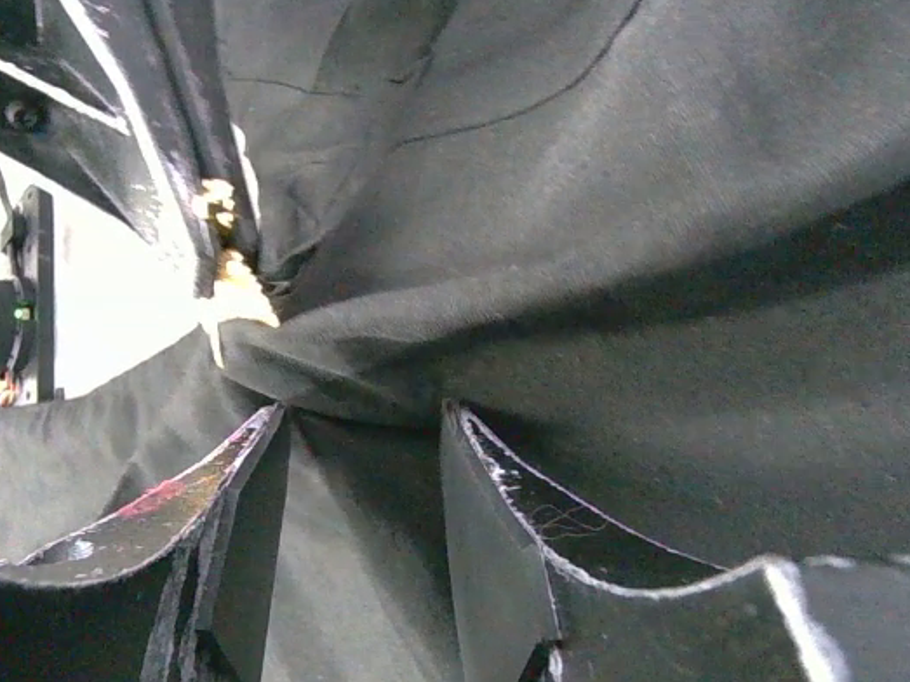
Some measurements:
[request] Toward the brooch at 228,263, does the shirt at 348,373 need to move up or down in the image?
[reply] Up
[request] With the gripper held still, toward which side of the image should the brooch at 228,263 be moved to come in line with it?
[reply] Right
